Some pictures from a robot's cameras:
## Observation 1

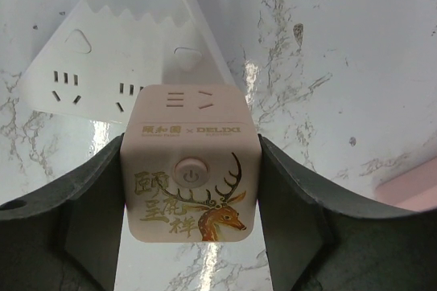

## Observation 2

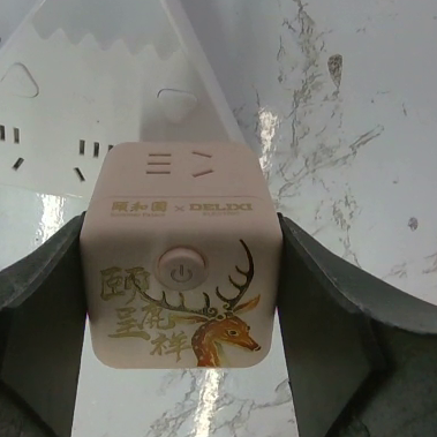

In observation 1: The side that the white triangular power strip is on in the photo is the left.
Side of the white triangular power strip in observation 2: left.
